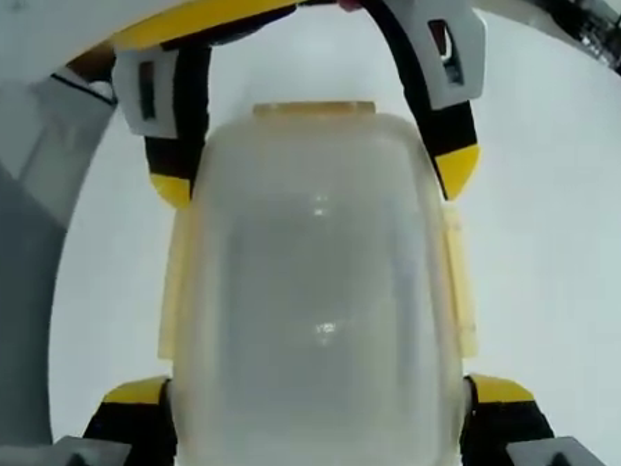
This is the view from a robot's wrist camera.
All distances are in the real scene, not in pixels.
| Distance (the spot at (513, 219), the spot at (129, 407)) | 0.254 m |
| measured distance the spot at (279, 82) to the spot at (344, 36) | 0.118 m |
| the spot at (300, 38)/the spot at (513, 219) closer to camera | the spot at (513, 219) |
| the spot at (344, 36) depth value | 0.287 m |
